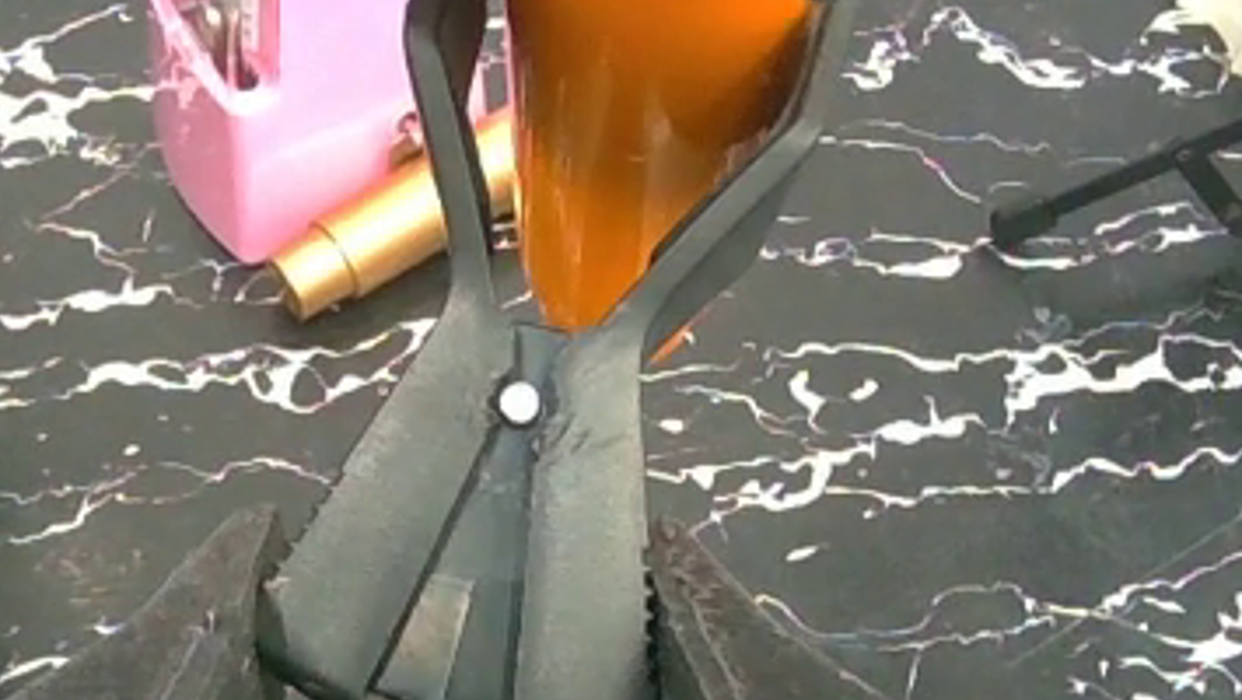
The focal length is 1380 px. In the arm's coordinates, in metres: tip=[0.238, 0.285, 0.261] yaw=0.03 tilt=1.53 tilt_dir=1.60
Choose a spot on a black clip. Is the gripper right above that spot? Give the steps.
Black clip: pixel (463, 582)
Where the gripper would land: (463, 549)
Offset right in the image ~ 0.000 m
Offset up in the image ~ -0.016 m
Image right, in the arm's axes = (cos(yaw), sin(yaw)) = (cos(0.03), sin(0.03)) = (1.000, 0.030)
Image up, in the arm's axes = (-sin(yaw), cos(yaw)) = (-0.030, 1.000)
Move = offset right * image right + offset up * image up = 0.000 * (1.000, 0.030) + (-0.016) * (-0.030, 1.000) = (0.000, -0.016) m
Goal = tip + move = (0.238, 0.285) + (0.000, -0.016) = (0.238, 0.269) m
Distance to move = sqrt(0.000**2 + (-0.016)**2) = 0.016 m
Lined up (within 0.02 m)? 0.016 < 0.02, so yes
